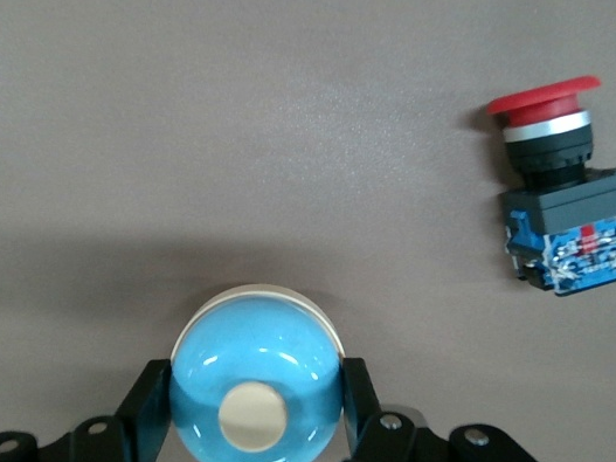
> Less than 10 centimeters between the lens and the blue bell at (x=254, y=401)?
no
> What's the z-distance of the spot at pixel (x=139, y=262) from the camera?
18.5 centimeters
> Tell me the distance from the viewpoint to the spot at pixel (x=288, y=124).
18.5 centimeters
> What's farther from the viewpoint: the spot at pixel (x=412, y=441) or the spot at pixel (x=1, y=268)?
the spot at pixel (x=1, y=268)
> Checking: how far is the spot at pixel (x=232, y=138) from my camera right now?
18.4 centimeters
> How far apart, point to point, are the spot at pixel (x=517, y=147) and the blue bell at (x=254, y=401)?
13.2 centimeters
